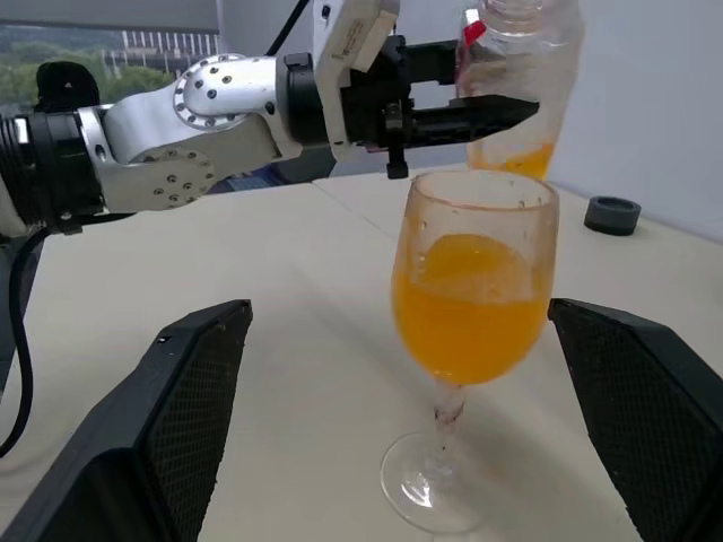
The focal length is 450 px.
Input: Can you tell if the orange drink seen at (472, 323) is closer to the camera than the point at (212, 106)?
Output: Yes
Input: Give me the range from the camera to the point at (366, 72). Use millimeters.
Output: 217 mm from the camera.
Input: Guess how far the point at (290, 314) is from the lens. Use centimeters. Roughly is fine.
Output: 40 cm from the camera.
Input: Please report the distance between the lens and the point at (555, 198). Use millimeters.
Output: The camera is 170 mm from the point at (555, 198).
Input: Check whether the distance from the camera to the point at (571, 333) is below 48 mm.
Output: No
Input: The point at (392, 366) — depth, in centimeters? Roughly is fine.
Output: About 34 cm.
